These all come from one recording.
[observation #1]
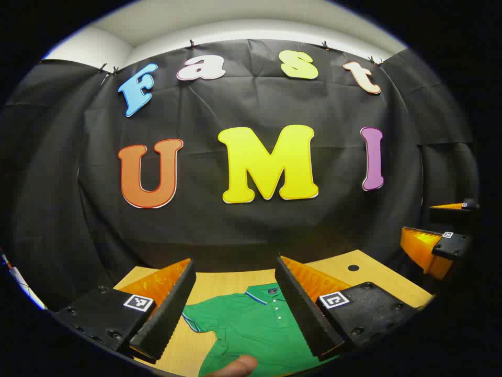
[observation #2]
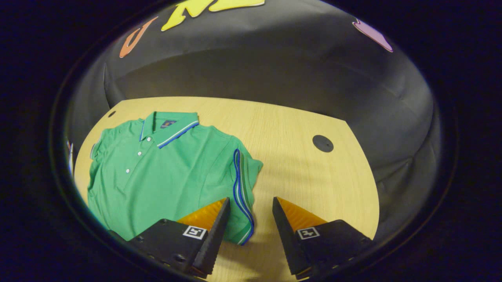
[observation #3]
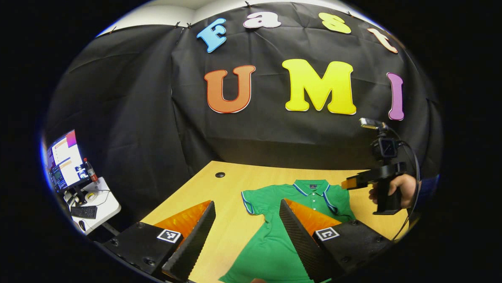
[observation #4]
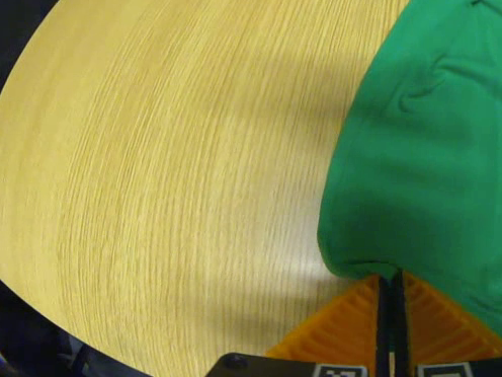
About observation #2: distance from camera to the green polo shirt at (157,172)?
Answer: approx. 157 mm
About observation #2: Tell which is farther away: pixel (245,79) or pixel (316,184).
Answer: pixel (245,79)
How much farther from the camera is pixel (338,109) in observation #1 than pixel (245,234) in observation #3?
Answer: 261 mm
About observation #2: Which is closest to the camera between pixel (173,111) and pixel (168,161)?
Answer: pixel (168,161)
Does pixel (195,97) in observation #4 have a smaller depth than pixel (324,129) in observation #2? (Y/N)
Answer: Y
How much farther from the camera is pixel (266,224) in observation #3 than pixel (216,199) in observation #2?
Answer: 197 mm
